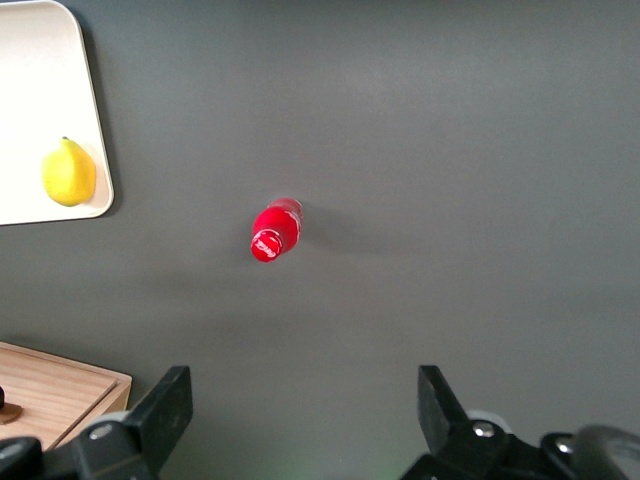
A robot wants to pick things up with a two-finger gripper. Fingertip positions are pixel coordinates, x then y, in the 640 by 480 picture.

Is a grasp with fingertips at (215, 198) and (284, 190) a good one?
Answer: No

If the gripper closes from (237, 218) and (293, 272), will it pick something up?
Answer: Yes

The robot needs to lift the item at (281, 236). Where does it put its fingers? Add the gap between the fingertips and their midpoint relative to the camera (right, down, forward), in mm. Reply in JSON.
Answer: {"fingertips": [[250, 221], [296, 250]], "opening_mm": 52, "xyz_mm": [-49, -4, 372]}

